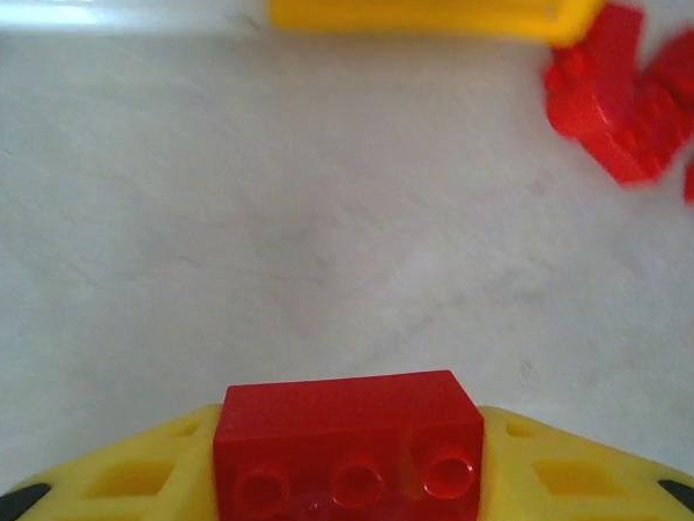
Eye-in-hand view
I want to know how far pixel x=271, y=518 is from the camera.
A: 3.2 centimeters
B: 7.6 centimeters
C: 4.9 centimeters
B
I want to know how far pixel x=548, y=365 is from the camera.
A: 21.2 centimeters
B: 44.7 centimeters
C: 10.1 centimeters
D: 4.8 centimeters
A
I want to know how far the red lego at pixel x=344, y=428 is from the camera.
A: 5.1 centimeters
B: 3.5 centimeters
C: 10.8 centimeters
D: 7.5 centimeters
D
